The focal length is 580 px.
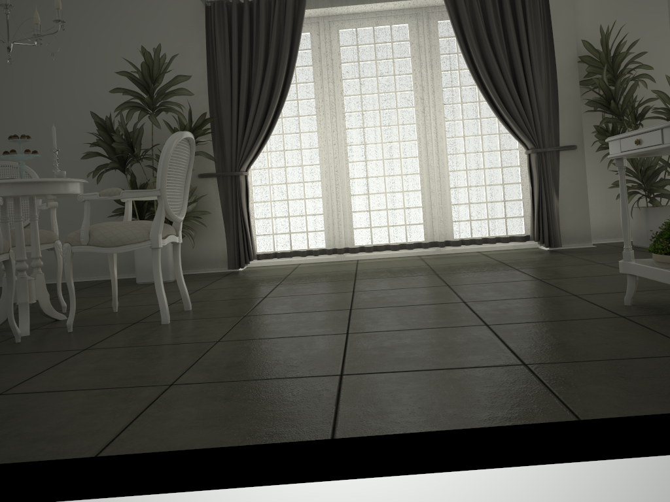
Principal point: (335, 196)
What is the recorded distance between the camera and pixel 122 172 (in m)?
5.74

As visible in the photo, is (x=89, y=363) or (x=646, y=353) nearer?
(x=646, y=353)

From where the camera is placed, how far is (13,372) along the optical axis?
231 centimetres

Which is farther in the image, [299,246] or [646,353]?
[299,246]

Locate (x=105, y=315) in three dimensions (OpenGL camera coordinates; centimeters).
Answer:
(-141, -73, -355)

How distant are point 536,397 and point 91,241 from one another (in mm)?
2397

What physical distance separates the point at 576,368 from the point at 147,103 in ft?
13.4

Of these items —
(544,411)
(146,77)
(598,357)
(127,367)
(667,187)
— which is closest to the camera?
(544,411)

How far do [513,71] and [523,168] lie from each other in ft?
2.99

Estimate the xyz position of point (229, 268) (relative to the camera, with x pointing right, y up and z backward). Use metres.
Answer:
(-1.00, -0.69, -5.46)

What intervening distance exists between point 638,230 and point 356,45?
3.08 m

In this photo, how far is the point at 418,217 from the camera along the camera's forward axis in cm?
556

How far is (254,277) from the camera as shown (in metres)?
4.98

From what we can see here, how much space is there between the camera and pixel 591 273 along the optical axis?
150 inches

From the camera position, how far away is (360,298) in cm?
349

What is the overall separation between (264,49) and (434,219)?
229cm

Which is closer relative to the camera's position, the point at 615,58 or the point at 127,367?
the point at 127,367

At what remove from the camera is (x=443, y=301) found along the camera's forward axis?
318 cm

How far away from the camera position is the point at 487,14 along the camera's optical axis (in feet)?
17.5

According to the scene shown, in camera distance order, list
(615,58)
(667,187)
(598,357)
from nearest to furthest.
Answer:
(598,357) < (615,58) < (667,187)

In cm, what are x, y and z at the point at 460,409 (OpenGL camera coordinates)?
(34, -58, -156)

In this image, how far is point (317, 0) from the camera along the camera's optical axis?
5.55 m

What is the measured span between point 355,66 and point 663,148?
3.61 meters
